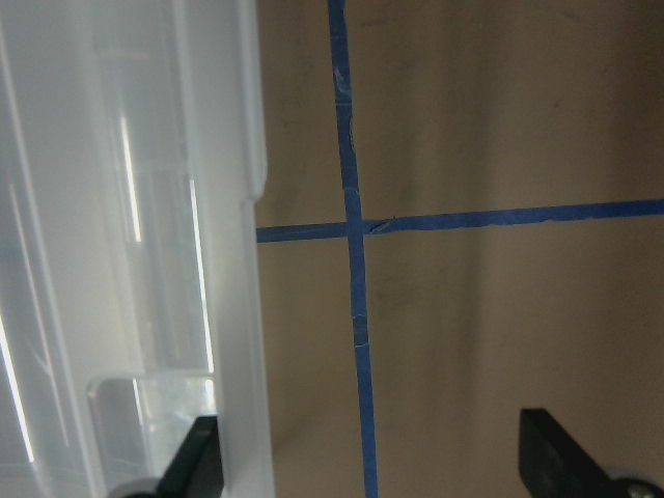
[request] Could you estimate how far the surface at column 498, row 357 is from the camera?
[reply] 12.8 inches
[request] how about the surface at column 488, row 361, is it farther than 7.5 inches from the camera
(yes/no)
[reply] yes
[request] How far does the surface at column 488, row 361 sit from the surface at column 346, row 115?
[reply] 7.4 inches
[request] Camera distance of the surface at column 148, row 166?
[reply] 10.2 inches
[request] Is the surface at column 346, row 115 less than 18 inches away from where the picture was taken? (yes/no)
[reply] yes
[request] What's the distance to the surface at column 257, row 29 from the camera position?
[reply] 10.6 inches
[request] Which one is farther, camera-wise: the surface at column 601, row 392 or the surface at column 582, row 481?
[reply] the surface at column 601, row 392
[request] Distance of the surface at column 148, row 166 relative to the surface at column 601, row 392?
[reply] 12.8 inches
